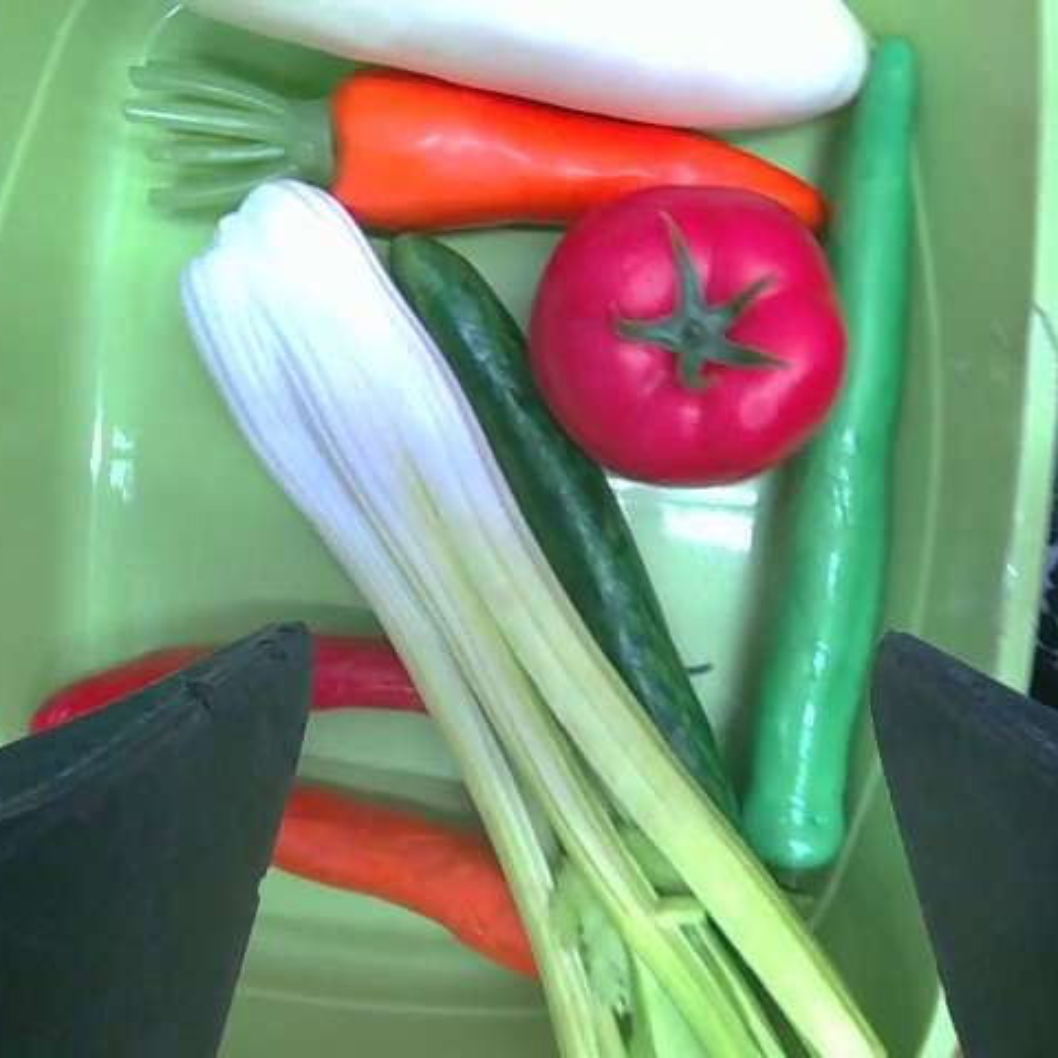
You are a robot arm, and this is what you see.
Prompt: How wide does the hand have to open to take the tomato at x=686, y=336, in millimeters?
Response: approx. 78 millimeters

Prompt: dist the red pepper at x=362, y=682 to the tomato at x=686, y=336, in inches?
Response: approx. 5.3 inches

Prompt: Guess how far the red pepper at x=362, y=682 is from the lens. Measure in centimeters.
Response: approx. 27.2 centimeters

